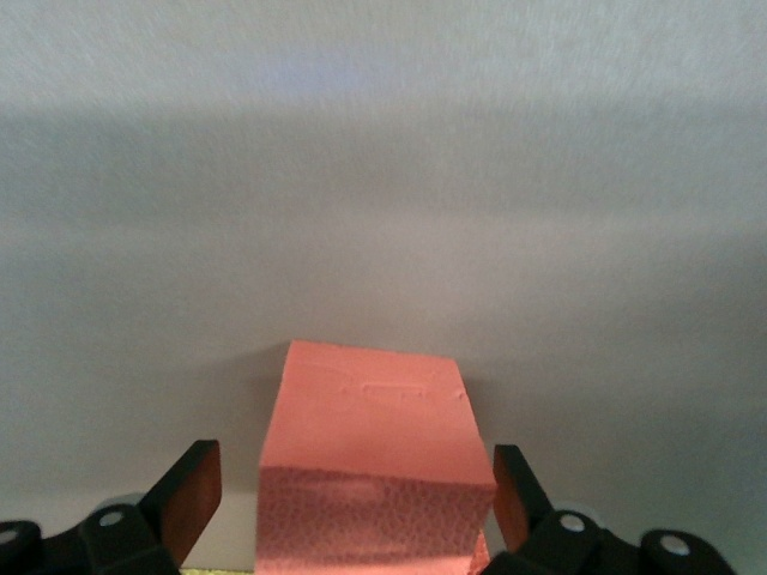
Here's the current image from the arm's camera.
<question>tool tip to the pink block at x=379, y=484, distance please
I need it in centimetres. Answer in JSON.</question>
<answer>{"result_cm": 5.5}</answer>
